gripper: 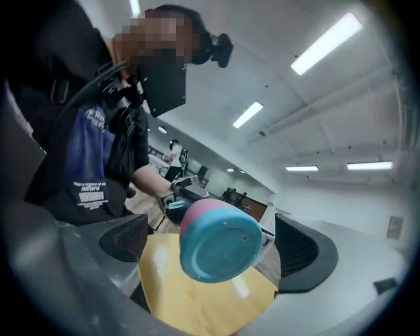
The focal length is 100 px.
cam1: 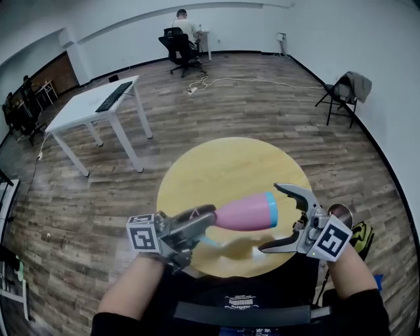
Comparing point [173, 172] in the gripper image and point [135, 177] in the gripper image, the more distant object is point [173, 172] in the gripper image.
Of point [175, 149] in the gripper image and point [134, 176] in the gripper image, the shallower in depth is point [134, 176] in the gripper image.
